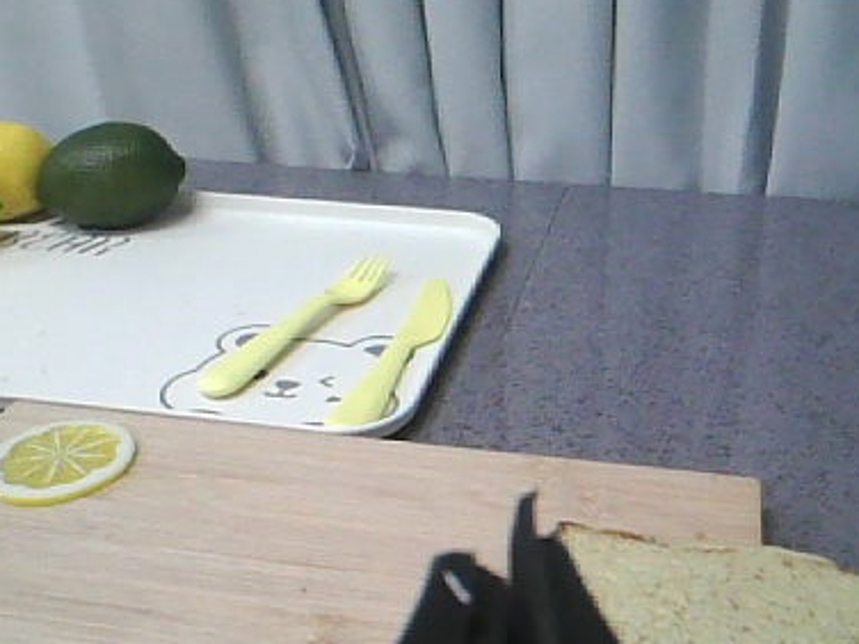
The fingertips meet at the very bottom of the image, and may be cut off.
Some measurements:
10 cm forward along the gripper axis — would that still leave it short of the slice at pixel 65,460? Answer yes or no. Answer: Yes.
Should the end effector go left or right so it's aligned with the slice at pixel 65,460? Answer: left
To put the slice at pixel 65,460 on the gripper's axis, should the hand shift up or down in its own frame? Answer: Down.
